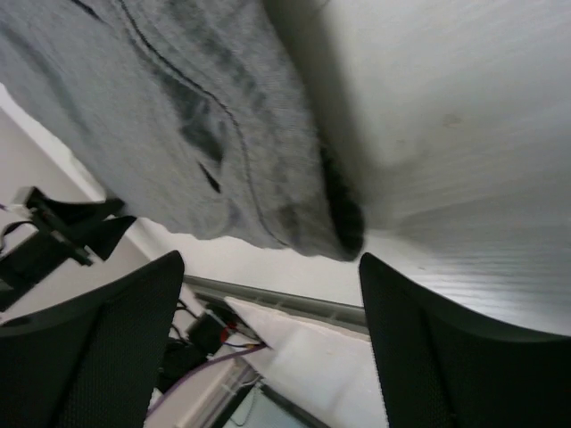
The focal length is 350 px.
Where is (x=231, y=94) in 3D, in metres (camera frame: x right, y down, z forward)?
(-0.021, -0.048, 0.134)

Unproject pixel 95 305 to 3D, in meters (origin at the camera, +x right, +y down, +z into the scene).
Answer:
(-0.047, 0.021, 0.086)

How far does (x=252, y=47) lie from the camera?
4.57 inches

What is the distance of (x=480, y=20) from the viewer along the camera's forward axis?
81 millimetres

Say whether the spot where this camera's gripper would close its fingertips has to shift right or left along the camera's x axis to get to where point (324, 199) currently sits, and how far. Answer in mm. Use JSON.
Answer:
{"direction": "right", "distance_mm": 23}

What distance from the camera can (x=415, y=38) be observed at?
0.093 m

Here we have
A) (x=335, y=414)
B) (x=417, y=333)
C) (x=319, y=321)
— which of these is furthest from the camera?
(x=335, y=414)

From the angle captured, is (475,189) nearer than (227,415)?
Yes

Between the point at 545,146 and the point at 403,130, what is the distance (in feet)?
0.131

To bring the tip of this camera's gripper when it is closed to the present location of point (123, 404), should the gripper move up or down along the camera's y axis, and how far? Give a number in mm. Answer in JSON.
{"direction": "down", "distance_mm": 33}

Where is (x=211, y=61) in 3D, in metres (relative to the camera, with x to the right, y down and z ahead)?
(-0.028, -0.059, 0.128)

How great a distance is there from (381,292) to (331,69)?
0.250ft

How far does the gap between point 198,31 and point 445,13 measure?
0.082 m

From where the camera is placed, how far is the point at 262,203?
0.556ft

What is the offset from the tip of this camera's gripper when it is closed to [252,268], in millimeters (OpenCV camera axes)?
(-26, 31, 188)

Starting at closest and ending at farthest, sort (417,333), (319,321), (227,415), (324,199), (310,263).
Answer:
(417,333) < (324,199) < (310,263) < (319,321) < (227,415)

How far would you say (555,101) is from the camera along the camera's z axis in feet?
0.271

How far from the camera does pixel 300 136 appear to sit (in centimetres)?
13.1

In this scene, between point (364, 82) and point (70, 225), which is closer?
point (364, 82)

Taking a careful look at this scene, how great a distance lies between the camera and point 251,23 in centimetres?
10.9

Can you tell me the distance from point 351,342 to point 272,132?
0.687 ft

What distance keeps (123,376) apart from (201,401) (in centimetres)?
83.8

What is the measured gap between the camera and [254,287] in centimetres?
38.7

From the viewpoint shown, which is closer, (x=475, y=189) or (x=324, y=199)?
(x=475, y=189)

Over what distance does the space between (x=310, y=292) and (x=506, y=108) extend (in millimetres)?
212

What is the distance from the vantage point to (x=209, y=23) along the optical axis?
0.119m

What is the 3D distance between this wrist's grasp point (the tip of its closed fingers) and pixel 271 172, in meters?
0.037
